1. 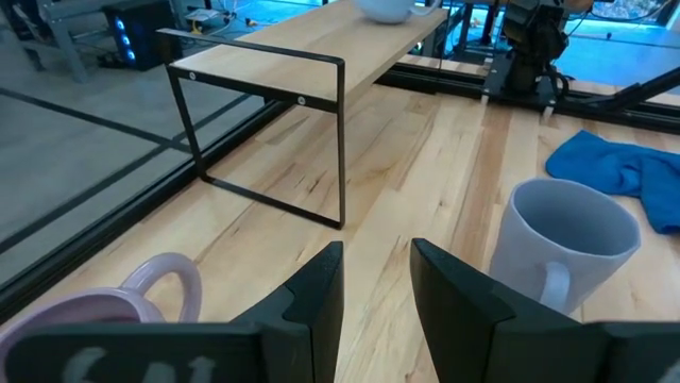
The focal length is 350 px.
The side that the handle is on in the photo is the left.
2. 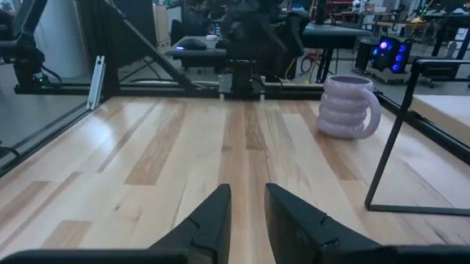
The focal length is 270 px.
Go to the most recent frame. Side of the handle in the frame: right.
